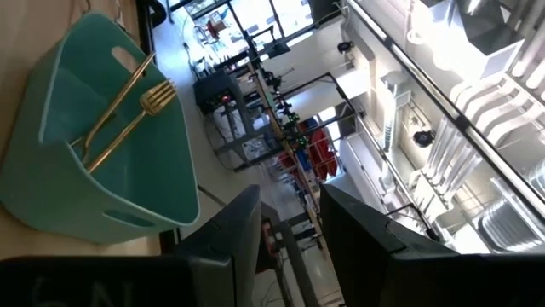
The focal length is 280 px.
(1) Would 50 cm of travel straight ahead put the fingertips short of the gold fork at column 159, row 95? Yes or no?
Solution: No
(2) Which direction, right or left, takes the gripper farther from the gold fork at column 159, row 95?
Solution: right
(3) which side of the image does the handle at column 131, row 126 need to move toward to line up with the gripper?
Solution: right
